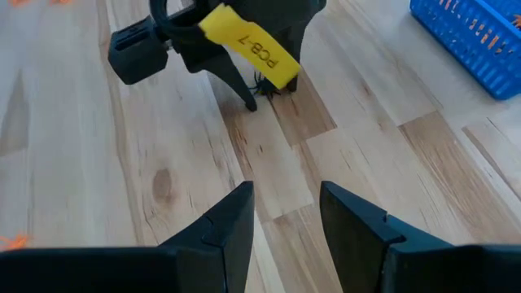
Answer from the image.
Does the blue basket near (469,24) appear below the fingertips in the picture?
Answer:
no
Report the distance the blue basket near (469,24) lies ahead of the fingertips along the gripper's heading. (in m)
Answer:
0.132
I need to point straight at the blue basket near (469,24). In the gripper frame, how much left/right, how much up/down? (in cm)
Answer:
15.0 to the right / 7.3 up
